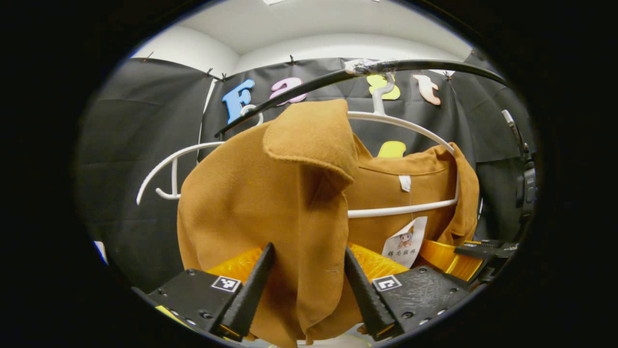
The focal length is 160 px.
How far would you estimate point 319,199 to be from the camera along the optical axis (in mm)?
89

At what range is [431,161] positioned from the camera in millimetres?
143

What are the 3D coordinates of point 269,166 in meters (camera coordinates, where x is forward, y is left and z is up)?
(0.095, 0.025, 0.008)

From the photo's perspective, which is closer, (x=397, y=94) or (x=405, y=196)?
(x=405, y=196)

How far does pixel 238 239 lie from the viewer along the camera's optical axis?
3.74 inches

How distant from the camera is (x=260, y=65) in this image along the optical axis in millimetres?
761

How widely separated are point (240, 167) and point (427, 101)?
3.045 ft

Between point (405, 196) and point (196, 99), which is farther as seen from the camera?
point (196, 99)

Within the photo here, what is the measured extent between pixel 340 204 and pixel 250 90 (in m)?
0.99

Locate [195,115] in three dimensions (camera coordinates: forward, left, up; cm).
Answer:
(68.4, 69.1, 43.3)

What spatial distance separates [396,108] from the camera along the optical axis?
58.9 centimetres

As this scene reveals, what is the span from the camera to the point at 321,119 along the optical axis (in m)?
0.07

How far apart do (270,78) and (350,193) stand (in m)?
0.96

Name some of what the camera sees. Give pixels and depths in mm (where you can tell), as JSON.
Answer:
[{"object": "brown jacket", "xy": [270, 193], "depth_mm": 96}, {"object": "white hanger", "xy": [416, 127]}, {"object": "paper tag", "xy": [405, 241], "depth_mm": 137}, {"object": "dark rail", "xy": [434, 65]}]

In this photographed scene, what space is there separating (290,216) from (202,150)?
3.037 feet

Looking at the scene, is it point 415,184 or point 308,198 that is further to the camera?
point 415,184

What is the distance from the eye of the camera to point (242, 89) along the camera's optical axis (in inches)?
29.93

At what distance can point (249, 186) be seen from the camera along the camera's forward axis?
95mm
